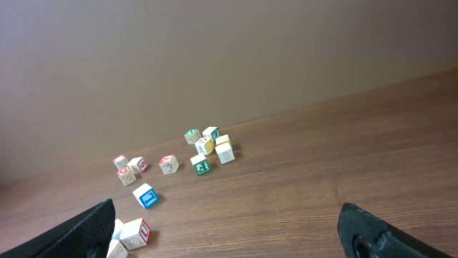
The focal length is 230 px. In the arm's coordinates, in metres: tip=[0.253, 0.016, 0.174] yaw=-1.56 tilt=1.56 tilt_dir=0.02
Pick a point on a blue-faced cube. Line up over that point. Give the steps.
Blue-faced cube: at (145, 194)
Where the gripper would land: below the picture
Offset right in the picture ~ -0.213 m
Offset up in the picture ~ 0.262 m
Picture right, in the arm's axes = (cos(yaw), sin(yaw)) = (cos(-1.56), sin(-1.56)) = (0.011, -1.000)
Picture up, in the arm's axes = (-sin(yaw), cos(yaw)) = (1.000, 0.011)
Move = offset right * picture right + offset up * picture up = -0.213 * (0.011, -1.000) + 0.262 * (1.000, 0.011) = (0.260, 0.216) m
Target = tip + move = (0.253, 0.016) + (0.260, 0.216) = (0.513, 0.232) m
Distance to move = sqrt(0.260**2 + 0.216**2) = 0.338 m
Lined up before the move (within 0.02 m)? 0.338 >= 0.02, so no
